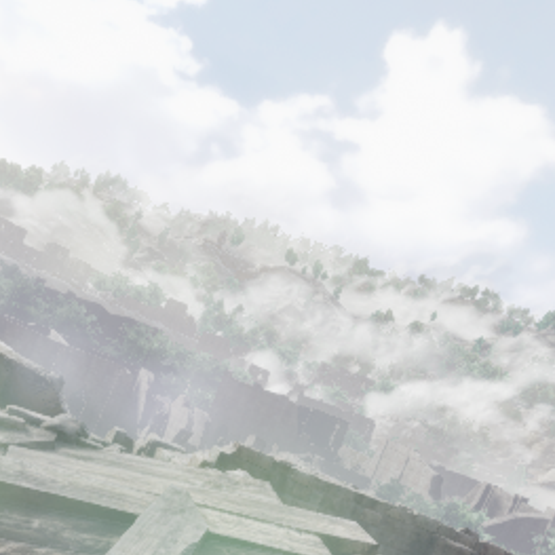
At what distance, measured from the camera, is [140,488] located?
7413 millimetres

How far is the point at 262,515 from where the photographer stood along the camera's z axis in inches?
311

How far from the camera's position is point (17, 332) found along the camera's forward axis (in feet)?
172

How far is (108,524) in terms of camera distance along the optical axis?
649cm

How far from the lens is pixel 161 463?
8.64 metres

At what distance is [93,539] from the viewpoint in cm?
610

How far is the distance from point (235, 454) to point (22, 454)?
12228 mm

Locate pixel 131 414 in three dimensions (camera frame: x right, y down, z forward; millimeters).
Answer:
(-12708, 12072, 56958)

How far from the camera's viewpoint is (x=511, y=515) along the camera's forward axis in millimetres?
82912

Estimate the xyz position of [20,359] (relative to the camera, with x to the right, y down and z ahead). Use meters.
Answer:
(-6.94, 2.25, 17.17)

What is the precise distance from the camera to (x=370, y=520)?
2038cm

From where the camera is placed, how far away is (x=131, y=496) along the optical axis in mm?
7026

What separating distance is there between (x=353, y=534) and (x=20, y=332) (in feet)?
163

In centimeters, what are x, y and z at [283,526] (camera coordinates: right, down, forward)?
(4, 289, 783)
